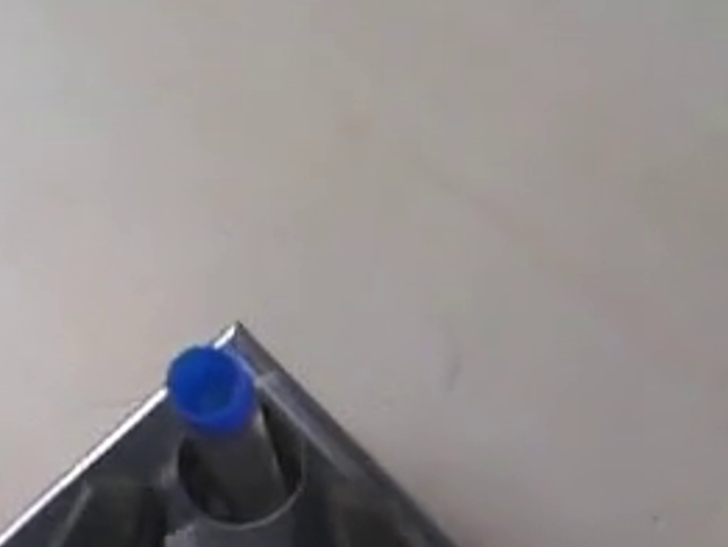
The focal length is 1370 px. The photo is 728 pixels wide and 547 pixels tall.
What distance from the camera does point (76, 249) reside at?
1.045 feet

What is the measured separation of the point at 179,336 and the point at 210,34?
7.7 cm

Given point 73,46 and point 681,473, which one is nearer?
point 681,473

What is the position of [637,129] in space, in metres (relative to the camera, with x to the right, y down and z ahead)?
(0.064, -0.034, 0.329)

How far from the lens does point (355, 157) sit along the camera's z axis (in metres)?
0.327

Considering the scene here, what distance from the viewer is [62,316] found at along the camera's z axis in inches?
12.35

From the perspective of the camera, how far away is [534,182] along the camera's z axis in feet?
1.068

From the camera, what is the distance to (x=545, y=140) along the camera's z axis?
32.8 cm

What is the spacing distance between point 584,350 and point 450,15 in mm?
88

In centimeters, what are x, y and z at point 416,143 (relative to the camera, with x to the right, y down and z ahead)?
(1.3, -3.1, 32.8)

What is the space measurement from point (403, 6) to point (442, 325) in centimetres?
8.1

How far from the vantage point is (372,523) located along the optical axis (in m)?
0.109

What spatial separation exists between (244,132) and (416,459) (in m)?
0.087

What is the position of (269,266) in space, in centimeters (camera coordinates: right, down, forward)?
(-2.2, -0.2, 31.8)

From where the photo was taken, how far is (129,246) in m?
0.319

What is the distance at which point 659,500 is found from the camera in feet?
1.004

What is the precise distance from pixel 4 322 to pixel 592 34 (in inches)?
6.14

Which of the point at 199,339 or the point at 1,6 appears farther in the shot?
the point at 1,6

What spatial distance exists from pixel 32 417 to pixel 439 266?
0.099 metres

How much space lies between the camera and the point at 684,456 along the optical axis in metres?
0.308
